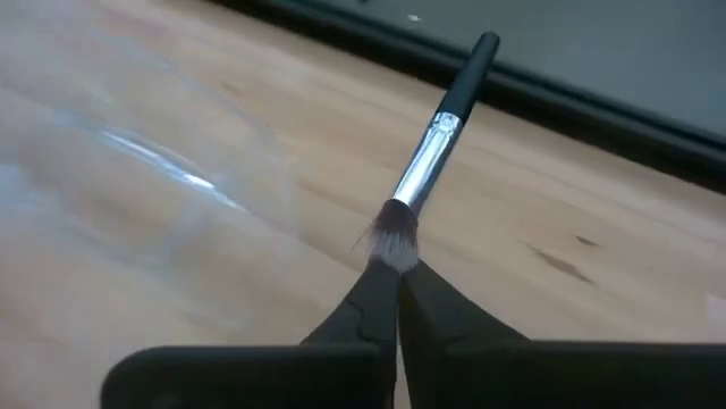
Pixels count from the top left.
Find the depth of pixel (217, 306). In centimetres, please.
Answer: I'd estimate 17.3 centimetres.
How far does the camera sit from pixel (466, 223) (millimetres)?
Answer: It's roughly 199 millimetres from the lens.
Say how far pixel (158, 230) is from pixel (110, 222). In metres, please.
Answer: ~0.027 metres
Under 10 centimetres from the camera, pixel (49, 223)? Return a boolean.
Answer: False
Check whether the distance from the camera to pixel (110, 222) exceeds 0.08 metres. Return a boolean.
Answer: True
